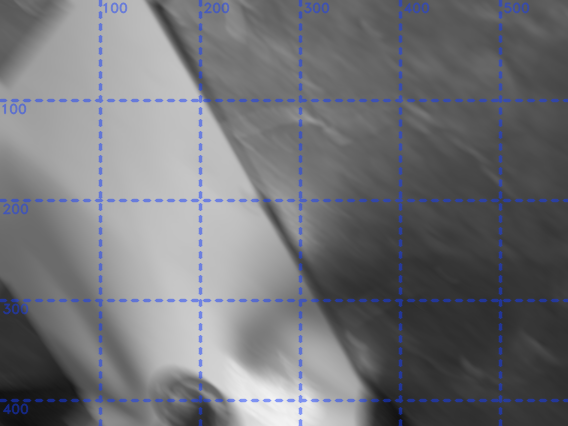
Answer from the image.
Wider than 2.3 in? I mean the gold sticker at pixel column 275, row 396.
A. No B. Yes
A
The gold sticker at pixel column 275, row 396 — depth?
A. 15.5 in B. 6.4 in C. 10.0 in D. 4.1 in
D
